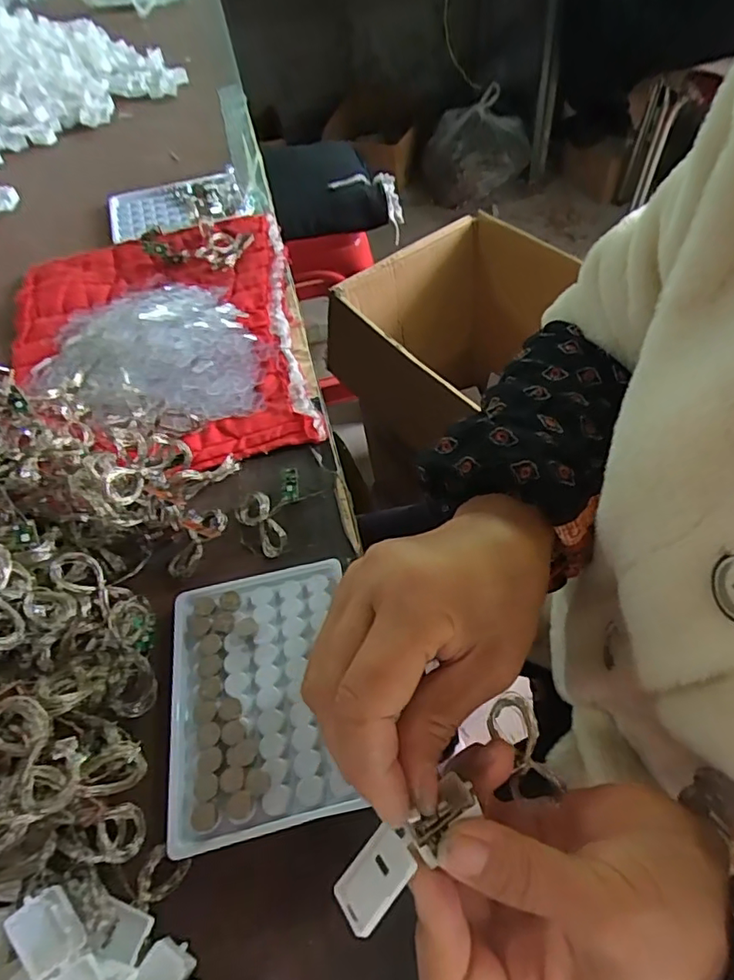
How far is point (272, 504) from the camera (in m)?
0.338
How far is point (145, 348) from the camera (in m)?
0.415
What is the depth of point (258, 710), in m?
0.277
